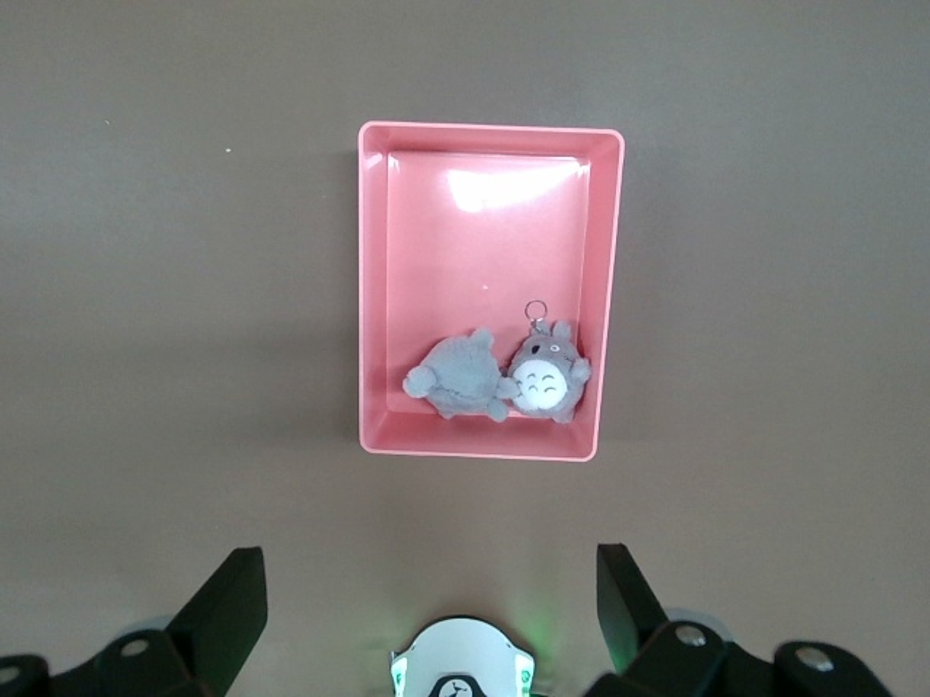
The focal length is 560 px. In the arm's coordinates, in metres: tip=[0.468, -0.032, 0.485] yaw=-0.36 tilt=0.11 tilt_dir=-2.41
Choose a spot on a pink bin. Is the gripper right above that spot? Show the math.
Pink bin: pixel (374, 291)
Going straight down, the gripper lands at: (475, 313)
Gap right in the picture ≈ -0.104 m
Gap up in the picture ≈ 0.031 m
Picture right, in the arm's axes = (cos(yaw), sin(yaw)) = (cos(-0.36), sin(-0.36)) = (0.936, -0.352)
Picture up, in the arm's axes = (-sin(yaw), cos(yaw)) = (0.352, 0.936)
Move = gap right × picture right + gap up × picture up = -0.104 × (0.936, -0.352) + 0.031 × (0.352, 0.936) = (-0.086, 0.066) m
New position = tip + move = (0.468, -0.032) + (-0.086, 0.066) = (0.382, 0.034) m
Length of the move = √((-0.086)² + 0.066²) = 0.108 m
Lined up (within 0.02 m)? 0.108 ≥ 0.02, so no
